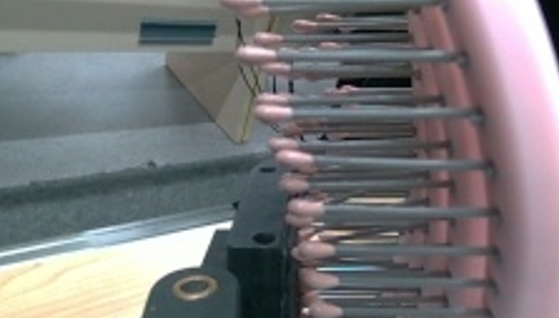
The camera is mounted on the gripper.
(1) quick q: the surface at (151, 63) under 3 m from the cam? Return a boolean.
Solution: true
(2) is the surface at (6, 161) more distant from the lens than the surface at (23, 239)
Return a boolean.
Solution: true
(3) Depth of the surface at (121, 43) from the viewer?
Solution: 1.43 m
